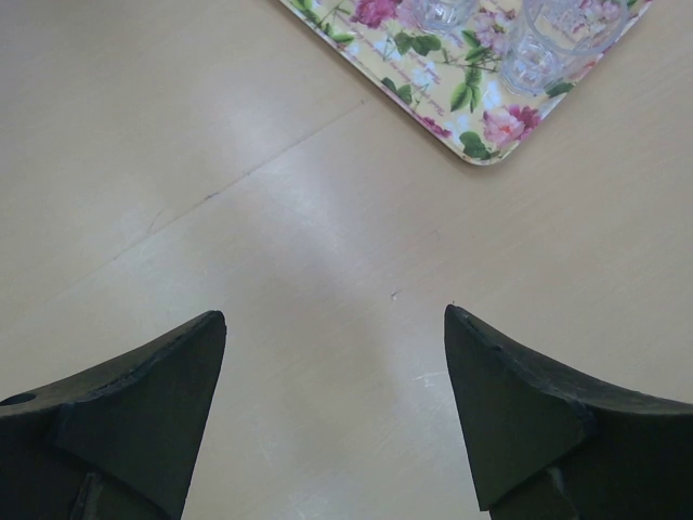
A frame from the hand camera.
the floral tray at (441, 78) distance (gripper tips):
25.8 centimetres
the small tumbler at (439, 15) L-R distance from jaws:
Right by 7.9 centimetres
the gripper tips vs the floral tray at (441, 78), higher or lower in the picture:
Lower
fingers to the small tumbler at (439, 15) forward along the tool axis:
28.8 centimetres
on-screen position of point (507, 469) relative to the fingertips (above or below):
Below
